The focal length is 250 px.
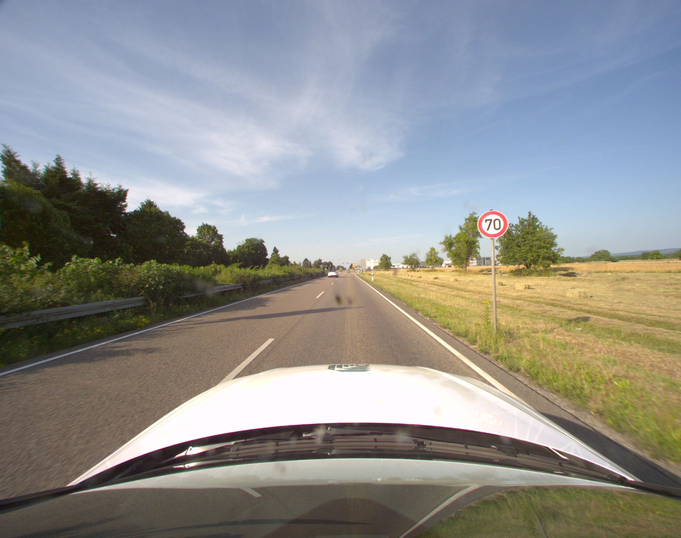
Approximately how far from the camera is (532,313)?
9.91 metres

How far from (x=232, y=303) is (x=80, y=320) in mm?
5833

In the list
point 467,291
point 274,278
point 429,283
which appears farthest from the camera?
point 429,283

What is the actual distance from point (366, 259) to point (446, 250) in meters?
27.5

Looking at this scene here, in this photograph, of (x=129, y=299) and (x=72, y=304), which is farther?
(x=129, y=299)

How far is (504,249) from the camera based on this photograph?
30937mm

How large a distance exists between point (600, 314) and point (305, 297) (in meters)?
12.3

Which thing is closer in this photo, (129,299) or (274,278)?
(129,299)

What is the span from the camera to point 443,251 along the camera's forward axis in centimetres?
4457

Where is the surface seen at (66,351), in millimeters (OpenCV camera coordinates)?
(-5419, 1613, 4953)

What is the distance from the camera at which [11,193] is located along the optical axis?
18804 millimetres

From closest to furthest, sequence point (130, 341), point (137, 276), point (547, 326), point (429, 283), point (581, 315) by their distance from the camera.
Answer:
point (130, 341)
point (547, 326)
point (137, 276)
point (581, 315)
point (429, 283)

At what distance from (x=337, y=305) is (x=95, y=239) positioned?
3188cm

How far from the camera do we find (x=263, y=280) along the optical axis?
762 inches

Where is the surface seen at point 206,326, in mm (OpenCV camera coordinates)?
(-3817, 1591, 7010)

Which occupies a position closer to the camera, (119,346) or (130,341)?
(119,346)

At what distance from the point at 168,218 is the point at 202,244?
10.2m

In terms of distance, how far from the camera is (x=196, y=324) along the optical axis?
7181 millimetres

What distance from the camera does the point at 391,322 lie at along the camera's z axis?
7255 millimetres

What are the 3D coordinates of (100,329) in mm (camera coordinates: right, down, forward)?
(-5831, 1442, 6064)

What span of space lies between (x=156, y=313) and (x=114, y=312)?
1081 mm

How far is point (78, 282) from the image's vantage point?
701 cm

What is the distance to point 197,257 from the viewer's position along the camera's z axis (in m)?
43.0
